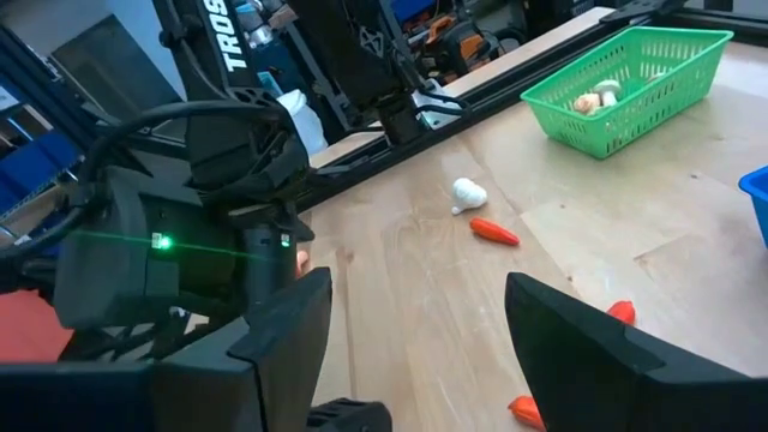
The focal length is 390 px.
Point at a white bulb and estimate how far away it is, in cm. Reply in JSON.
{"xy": [471, 196], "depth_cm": 39.9}
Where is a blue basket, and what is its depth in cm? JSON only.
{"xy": [750, 181], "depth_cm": 22.7}
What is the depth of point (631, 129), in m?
0.36
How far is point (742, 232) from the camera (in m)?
0.27
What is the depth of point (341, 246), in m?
0.47
